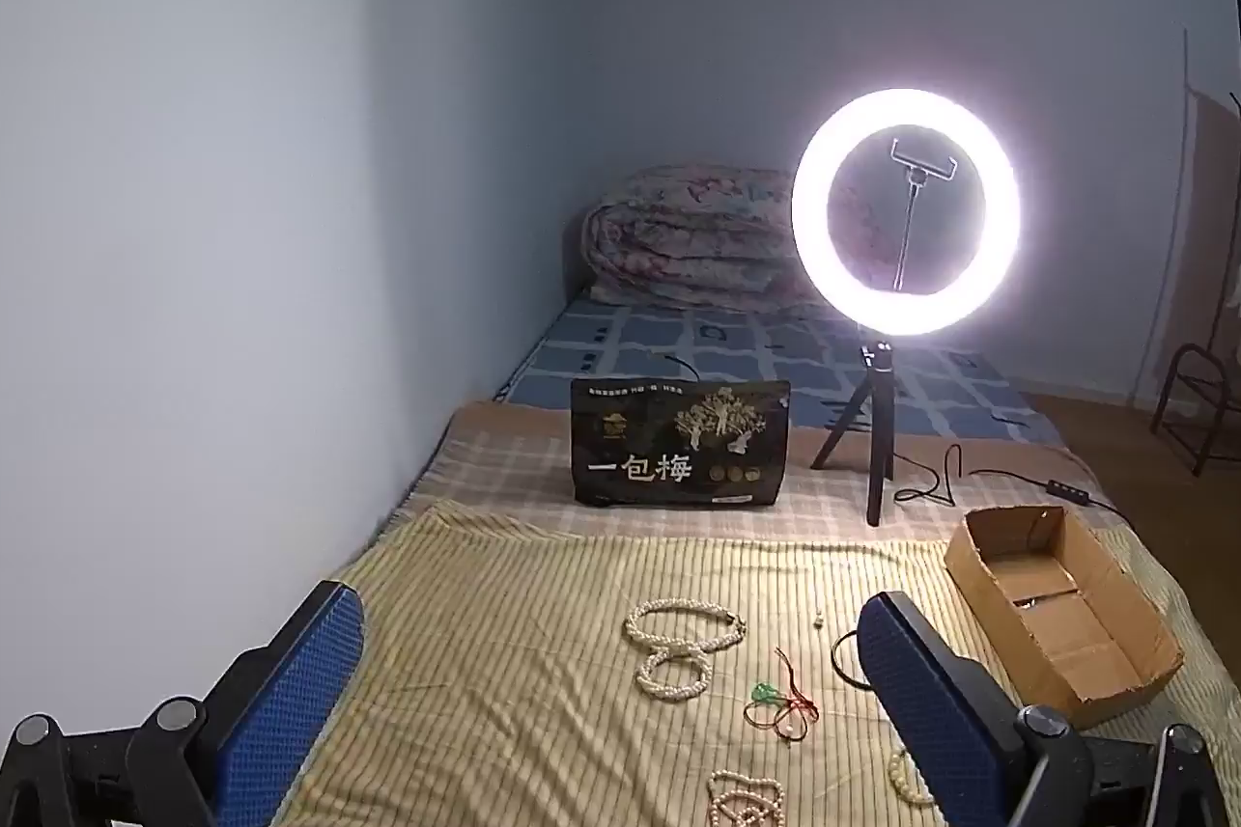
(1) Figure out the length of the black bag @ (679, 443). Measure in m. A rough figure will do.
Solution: 0.24
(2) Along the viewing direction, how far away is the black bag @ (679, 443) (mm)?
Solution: 643
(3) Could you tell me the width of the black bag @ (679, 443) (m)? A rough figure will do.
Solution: 0.14
